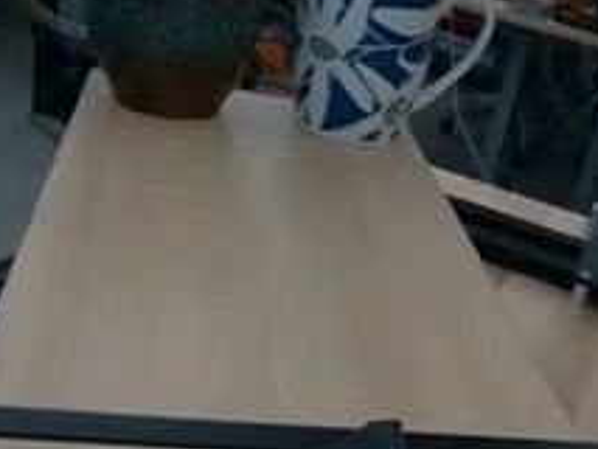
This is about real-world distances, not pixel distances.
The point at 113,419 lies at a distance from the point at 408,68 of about 14 inches.
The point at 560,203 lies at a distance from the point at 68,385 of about 119 inches.
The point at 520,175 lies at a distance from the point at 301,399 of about 125 inches.
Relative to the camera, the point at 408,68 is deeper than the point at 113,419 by 12 inches.
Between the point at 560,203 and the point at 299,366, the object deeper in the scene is the point at 560,203.
